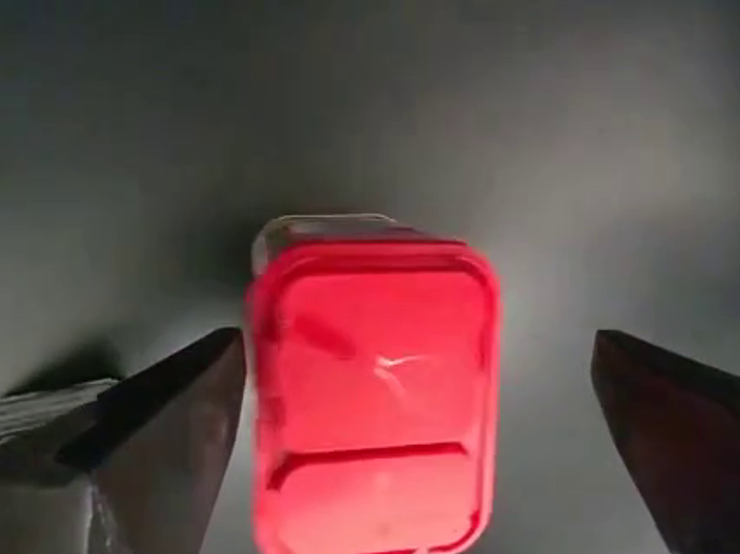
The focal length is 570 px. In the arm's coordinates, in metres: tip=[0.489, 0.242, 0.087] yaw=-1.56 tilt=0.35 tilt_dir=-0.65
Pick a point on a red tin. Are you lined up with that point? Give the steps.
Red tin: pixel (374, 396)
Going straight down, the gripper lands at: (417, 345)
Gap right in the picture ≈ -0.009 m
Gap up in the picture ≈ -0.010 m
Picture right, in the arm's axes = (cos(yaw), sin(yaw)) = (cos(-1.56), sin(-1.56)) = (0.011, -1.000)
Picture up, in the arm's axes = (-sin(yaw), cos(yaw)) = (1.000, 0.011)
Move = gap right × picture right + gap up × picture up = -0.009 × (0.011, -1.000) + (-0.010) × (1.000, 0.011) = (-0.010, 0.009) m
Goal = tip + move = (0.489, 0.242) + (-0.010, 0.009) = (0.479, 0.251) m
Distance to move = √((-0.010)² + 0.009²) = 0.013 m
Lined up (within 0.02 m)? 0.013 < 0.02, so yes
